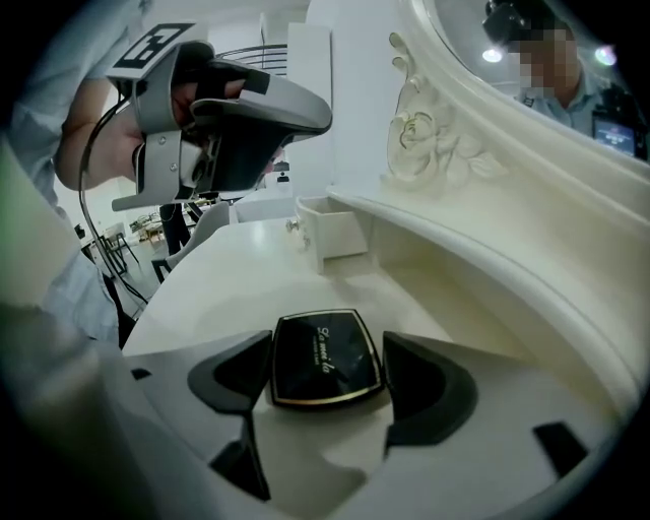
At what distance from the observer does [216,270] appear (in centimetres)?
19.2

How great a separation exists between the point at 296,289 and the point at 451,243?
141 mm

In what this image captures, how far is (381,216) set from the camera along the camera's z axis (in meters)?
0.12

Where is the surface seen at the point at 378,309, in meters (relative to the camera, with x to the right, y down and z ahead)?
(0.050, 0.047, 0.134)

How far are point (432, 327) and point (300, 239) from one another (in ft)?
0.60

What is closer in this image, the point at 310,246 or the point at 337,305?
the point at 337,305

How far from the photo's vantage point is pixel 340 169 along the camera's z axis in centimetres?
66.7

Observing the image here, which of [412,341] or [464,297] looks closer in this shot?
[412,341]

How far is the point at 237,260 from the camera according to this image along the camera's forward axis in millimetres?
214

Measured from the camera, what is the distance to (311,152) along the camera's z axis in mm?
719

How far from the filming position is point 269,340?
9.7 centimetres

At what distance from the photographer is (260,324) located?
121 mm

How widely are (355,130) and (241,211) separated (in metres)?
0.72

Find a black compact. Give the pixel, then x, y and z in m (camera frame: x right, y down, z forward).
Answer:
(320, 350), at (-0.003, 0.063, 0.095)

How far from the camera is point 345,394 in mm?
71

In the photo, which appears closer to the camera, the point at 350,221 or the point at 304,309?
the point at 304,309

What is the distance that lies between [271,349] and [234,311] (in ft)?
0.21

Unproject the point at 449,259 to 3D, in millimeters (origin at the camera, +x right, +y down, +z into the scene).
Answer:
(150, 2, 154)
